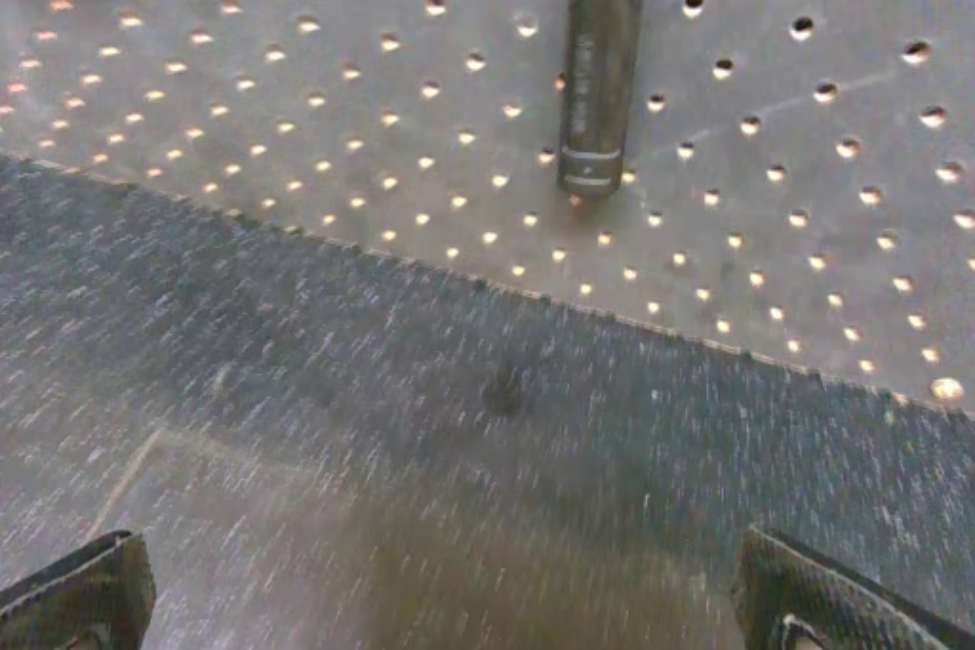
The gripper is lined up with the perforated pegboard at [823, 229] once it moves 11.3cm right and 1.7cm up.
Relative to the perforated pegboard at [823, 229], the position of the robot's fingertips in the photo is lower.
